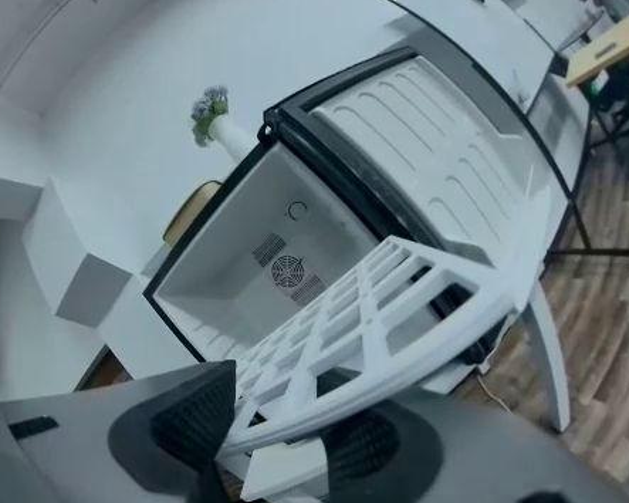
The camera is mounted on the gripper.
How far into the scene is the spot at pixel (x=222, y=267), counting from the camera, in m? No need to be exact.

0.51 m

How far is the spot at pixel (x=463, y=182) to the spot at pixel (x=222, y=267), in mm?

534 mm

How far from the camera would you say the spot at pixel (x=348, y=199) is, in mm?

262 mm

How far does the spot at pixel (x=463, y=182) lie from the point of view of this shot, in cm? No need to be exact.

30 cm

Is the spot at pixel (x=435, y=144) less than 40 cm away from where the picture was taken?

yes

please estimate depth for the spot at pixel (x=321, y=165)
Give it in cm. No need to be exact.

25 cm

